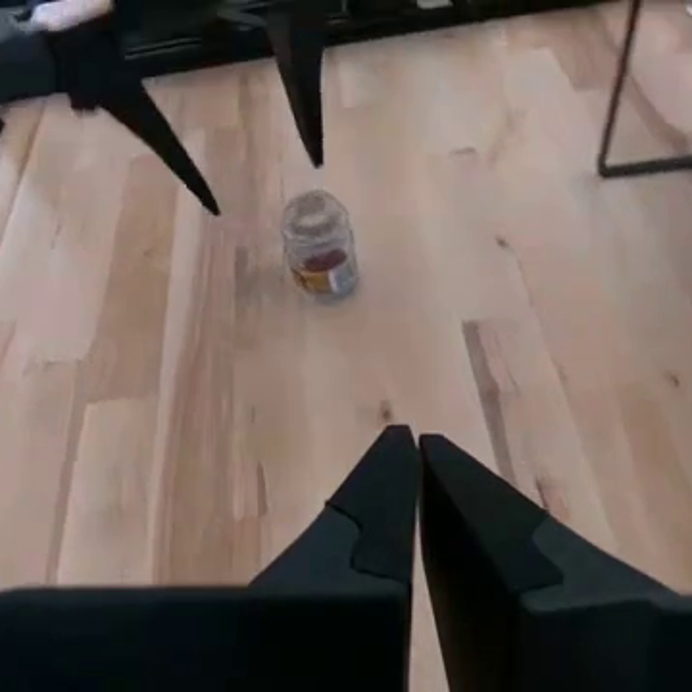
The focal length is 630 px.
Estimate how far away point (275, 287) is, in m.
0.396
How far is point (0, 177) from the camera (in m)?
0.500
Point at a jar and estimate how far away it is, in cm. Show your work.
Position in the image: (320, 247)
Opposite edges: (312, 190), (326, 301)
Span in the image = √((326 − 312)² + (301 − 190)²) = 112 px
Real span ≈ 6.6 cm
Depth = focal length × real span / span in the image = 630 × 6.6 / 112 = 37.1 cm
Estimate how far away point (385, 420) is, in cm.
33.3
